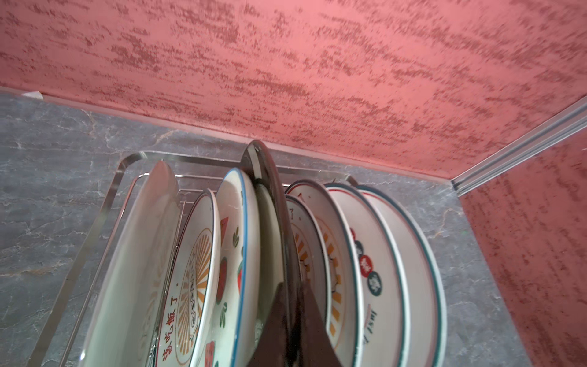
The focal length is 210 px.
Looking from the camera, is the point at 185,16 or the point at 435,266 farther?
the point at 185,16

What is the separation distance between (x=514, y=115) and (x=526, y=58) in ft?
0.43

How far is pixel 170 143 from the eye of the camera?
38.6cm

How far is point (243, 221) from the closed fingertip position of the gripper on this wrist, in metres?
0.04

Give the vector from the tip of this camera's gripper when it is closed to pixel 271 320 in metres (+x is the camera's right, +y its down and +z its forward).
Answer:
(-0.005, -0.003, -0.021)

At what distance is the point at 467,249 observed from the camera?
0.44m

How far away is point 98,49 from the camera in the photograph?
1.044ft

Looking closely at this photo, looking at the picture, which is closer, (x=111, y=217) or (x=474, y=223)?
(x=111, y=217)

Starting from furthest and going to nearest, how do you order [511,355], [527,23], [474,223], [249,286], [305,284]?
1. [474,223]
2. [511,355]
3. [527,23]
4. [249,286]
5. [305,284]

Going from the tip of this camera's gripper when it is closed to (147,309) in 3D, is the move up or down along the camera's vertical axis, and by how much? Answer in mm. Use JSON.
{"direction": "down", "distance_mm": 24}

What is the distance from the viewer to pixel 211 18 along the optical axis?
0.28m

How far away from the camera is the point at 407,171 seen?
536 millimetres

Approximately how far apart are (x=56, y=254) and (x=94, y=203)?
0.07 meters

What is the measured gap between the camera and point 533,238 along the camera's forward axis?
42.7 cm

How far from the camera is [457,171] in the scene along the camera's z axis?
54.9 cm

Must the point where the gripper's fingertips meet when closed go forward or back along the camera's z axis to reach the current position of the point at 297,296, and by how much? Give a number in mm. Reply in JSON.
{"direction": "back", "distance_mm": 19}

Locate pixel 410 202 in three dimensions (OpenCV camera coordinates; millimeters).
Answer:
(273, 50, 467)

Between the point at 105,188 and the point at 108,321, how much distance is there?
1.005 feet

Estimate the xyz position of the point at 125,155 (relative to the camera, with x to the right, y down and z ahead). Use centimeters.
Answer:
(-28.1, -3.6, 35.3)

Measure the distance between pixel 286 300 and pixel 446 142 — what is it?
535 mm

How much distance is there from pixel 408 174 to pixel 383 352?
480 mm

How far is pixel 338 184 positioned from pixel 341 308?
4.05 inches

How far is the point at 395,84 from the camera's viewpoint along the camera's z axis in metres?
0.35

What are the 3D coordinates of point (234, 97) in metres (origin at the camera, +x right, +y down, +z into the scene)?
(-0.102, -0.140, 0.378)

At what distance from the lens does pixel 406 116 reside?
403mm

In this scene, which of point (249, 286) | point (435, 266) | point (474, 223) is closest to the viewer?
point (249, 286)

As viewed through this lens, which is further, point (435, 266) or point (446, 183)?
point (446, 183)
